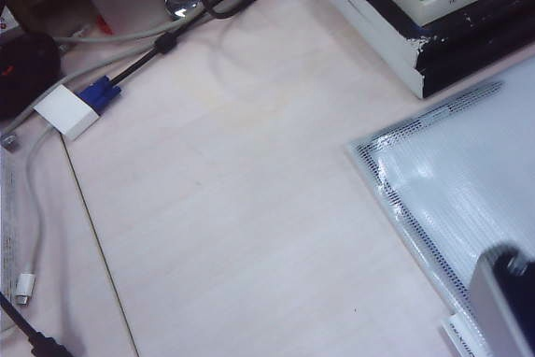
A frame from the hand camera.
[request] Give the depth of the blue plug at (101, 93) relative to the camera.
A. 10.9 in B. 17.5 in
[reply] B
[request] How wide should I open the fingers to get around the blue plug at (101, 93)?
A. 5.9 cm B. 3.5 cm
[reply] B
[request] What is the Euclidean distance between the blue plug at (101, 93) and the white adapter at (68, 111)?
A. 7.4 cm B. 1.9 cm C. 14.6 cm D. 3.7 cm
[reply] D
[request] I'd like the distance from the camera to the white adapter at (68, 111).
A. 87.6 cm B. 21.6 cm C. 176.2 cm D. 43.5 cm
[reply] D
